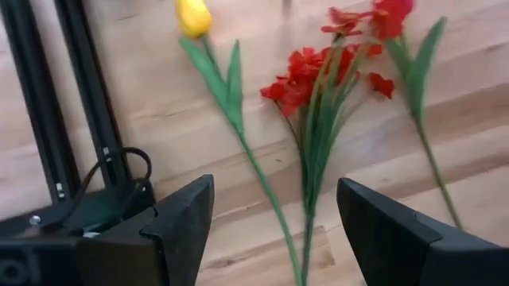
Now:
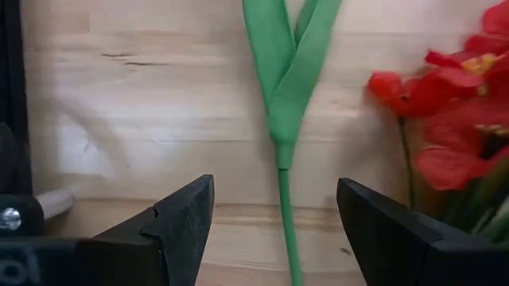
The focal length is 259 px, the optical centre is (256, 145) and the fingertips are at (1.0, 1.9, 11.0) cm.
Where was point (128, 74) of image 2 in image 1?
[167, 120]
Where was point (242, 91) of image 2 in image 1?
[214, 111]
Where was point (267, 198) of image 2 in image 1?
[239, 150]
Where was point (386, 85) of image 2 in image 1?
[265, 91]
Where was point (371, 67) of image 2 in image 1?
[259, 88]
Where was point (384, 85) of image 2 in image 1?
[265, 91]
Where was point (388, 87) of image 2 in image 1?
[266, 92]
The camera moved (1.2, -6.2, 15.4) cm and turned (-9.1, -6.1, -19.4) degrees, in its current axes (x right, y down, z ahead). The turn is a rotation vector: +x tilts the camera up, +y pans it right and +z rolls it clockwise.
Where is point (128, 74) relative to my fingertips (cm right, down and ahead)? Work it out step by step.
Same point in image 1: (167, 120)
Lens distortion: small
With the camera's turn undone = (167, 120) rotated by (9.1, 6.1, 19.4) degrees = (214, 55)
Disparity in x = 214 - 128 = 86 px
Pixels from centre = 214 - 256 = -42 px
Depth = (focal length × move right - pixels from centre × move ahead) / disparity = (259 × 1.2 - (-42) × 15.4) / 86 = (310.8 - (-646.8)) / 86 = 957.6 / 86 = 11.1 cm
Right of the camera = (x - centre x) × depth / focal length = (128 - 256) × 11.1 / 259 = -5.5 cm
Down from the camera = (y - centre y) × depth / focal length = (74 - 145) × 11.1 / 259 = -3.0 cm
Offset = (right, down, depth) - fingertips = (-5.5, -3.0, 11.1) - (1.0, 1.9, 11.0) = (-6.5, -4.9, 0.1) cm
Is that point where the fingertips would close? no
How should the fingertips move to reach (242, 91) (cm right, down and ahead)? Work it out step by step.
Same point in image 1: (214, 111)
Lens distortion: small
With the camera's turn undone = (214, 111) rotated by (9.1, 6.1, 19.4) degrees = (261, 61)
Disparity in y = 61 - 91 = -30 px
Pixels from centre = 61 - 145 = -84 px
Depth = (focal length × move down - pixels from centre × move ahead) / disparity = (259 × (-6.2) - (-84) × 15.4) / (-30) = (-1605.8 - (-1293.6)) / (-30) = -312.2 / (-30) = 10.4 cm
Right of the camera = (x - centre x) × depth / focal length = (242 - 256) × 10.4 / 259 = -0.6 cm
Down from the camera = (y - centre y) × depth / focal length = (91 - 145) × 10.4 / 259 = -2.2 cm
Offset = (right, down, depth) - fingertips = (-0.6, -2.2, 10.4) - (1.0, 1.9, 11.0) = (-1.6, -4.1, -0.6) cm
Is that point where the fingertips would close? no
